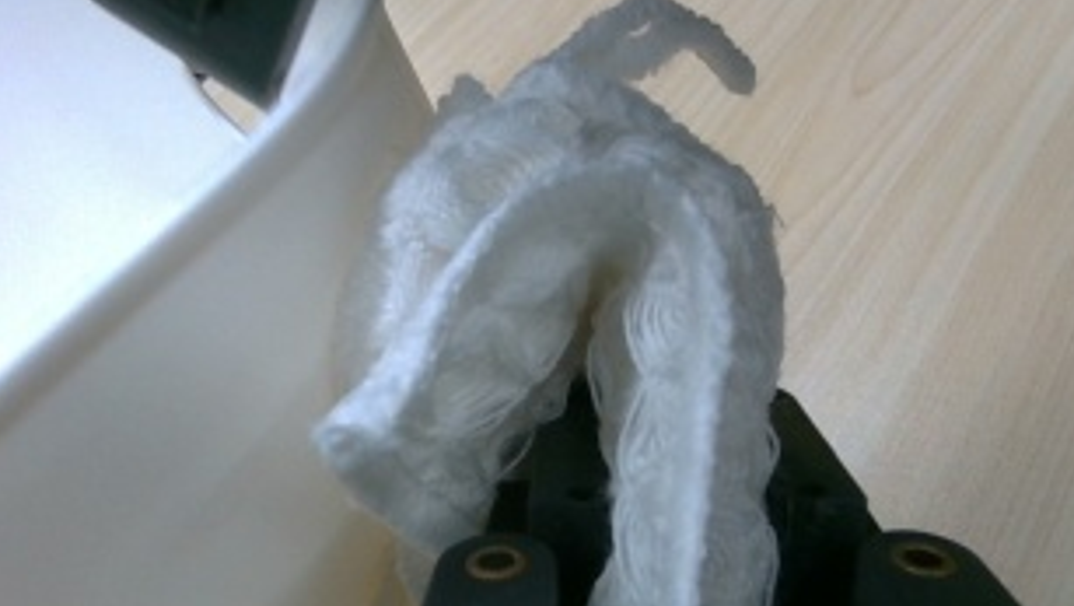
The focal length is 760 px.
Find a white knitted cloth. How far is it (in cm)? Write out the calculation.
Location: (596, 317)
Edges: (325, 451), (776, 393)
Apparent size = √((776 - 325)² + (451 - 393)²) = 455 px
Real size ≈ 4.9 cm
Depth = focal length · real size / apparent size = 760 · 4.9 / 455 = 8.2 cm
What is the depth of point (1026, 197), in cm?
22.8
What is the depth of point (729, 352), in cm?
7.5
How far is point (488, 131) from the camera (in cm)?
8.5
